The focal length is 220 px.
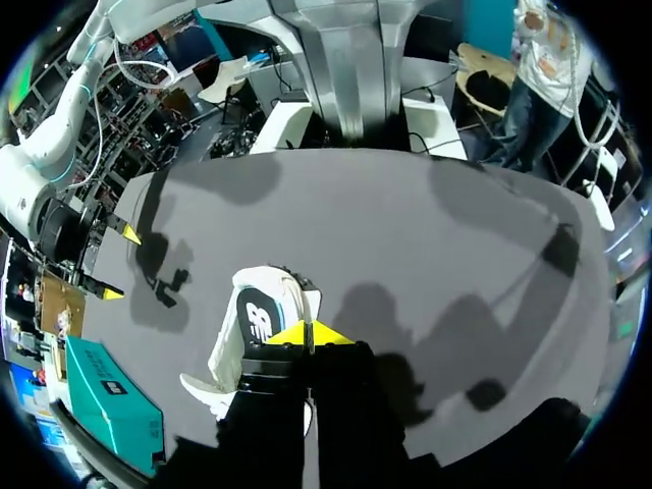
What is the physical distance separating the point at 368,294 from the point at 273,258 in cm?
15.6

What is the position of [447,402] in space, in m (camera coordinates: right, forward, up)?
(0.176, 0.193, -0.217)

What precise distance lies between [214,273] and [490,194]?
521 mm

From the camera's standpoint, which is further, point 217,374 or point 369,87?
point 369,87

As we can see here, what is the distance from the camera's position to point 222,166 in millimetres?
463

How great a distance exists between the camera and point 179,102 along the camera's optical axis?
2079 millimetres

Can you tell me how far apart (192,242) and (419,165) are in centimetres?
46.9

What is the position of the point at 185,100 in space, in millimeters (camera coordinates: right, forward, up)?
(-1965, 2218, 2127)

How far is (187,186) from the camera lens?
1.544 ft

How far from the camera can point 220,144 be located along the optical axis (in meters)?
1.60

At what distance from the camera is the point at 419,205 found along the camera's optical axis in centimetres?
31.7

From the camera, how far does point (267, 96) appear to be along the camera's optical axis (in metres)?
0.97

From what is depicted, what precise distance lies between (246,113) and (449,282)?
2398 millimetres

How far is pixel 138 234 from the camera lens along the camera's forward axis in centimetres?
45.9

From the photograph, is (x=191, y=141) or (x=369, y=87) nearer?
(x=369, y=87)

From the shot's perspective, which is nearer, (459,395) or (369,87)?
(459,395)

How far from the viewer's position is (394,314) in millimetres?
264
